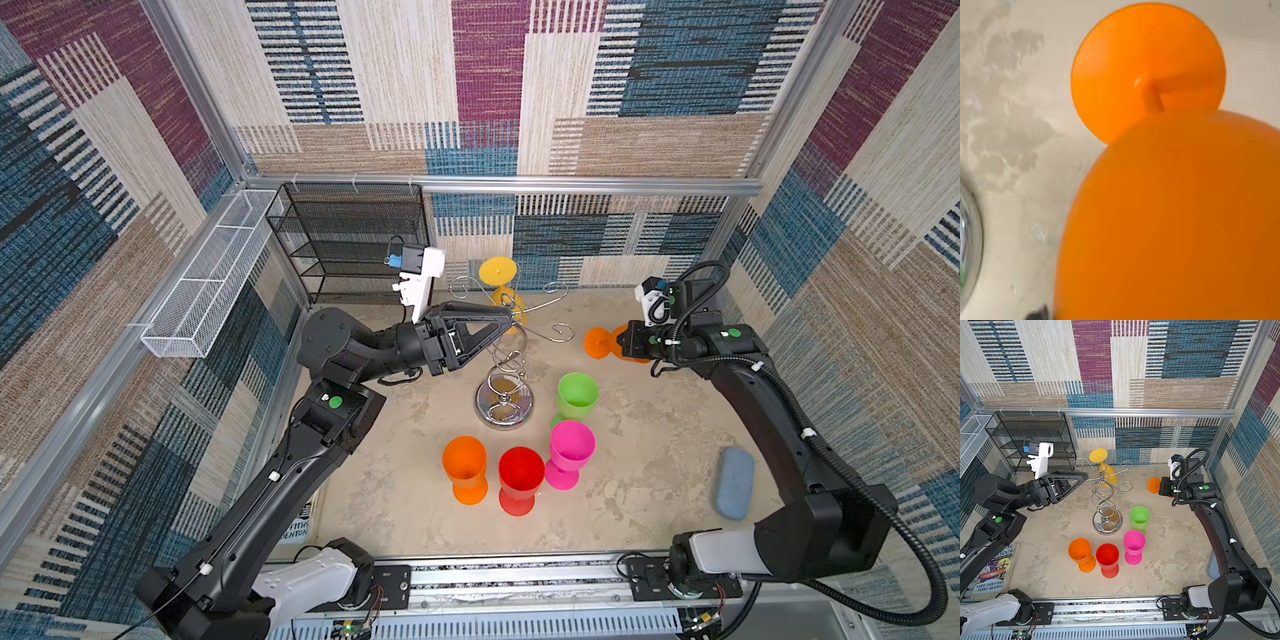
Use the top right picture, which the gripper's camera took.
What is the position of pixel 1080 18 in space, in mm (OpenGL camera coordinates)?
(-38, 124, -398)

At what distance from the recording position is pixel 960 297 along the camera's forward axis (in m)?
0.37

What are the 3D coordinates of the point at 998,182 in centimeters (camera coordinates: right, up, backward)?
(-11.0, -1.8, -38.9)

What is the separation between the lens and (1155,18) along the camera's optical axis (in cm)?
20.9

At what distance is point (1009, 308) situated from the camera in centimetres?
37.1

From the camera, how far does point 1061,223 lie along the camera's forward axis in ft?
1.22

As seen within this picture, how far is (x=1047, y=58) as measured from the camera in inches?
15.69

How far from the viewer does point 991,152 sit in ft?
1.29

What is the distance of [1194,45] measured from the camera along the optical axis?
0.21 metres

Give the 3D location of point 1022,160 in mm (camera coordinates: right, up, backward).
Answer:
(-89, 1, -387)

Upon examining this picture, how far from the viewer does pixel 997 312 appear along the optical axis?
37.2 cm

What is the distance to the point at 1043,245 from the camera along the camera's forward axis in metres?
0.37
